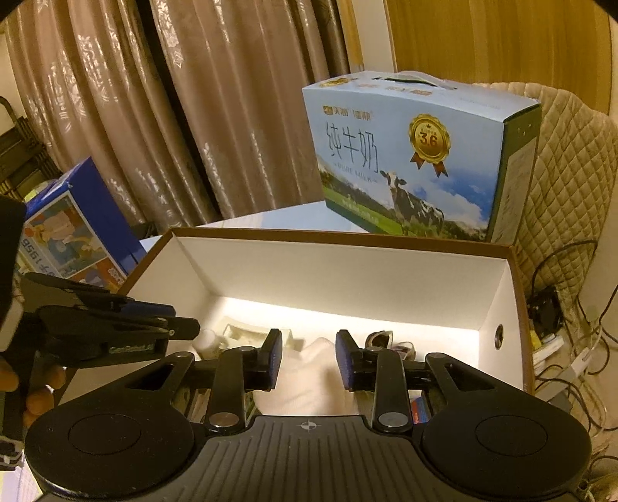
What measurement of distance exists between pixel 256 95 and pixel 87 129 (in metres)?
0.968

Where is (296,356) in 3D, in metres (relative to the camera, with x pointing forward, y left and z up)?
(0.242, 0.011, -0.077)

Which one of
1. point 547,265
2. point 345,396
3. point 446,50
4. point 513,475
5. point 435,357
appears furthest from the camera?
point 547,265

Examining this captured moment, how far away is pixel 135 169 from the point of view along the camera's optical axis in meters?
1.302

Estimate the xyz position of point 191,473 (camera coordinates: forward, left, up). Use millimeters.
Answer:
(39, 21, -37)

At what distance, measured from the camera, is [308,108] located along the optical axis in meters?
0.349

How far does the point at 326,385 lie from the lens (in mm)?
201

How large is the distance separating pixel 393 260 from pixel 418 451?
0.633ft

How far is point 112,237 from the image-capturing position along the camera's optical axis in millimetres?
308

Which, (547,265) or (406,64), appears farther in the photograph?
(547,265)

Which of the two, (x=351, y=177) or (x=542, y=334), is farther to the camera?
(x=542, y=334)

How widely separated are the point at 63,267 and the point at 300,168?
1226 millimetres

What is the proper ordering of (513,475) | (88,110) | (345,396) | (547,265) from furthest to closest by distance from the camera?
1. (88,110)
2. (547,265)
3. (345,396)
4. (513,475)

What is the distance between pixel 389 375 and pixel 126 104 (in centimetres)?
158.9

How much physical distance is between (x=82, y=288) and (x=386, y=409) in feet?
0.760

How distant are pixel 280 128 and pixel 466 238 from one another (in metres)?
1.203

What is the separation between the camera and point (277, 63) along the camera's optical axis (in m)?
0.996

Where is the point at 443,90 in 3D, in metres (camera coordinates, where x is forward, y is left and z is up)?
(0.222, -0.131, 0.172)

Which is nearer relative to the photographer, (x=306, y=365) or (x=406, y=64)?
(x=306, y=365)

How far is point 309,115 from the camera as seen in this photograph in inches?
14.07

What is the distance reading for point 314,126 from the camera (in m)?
0.363

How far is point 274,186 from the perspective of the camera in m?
1.411

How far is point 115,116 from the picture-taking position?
1.080 metres
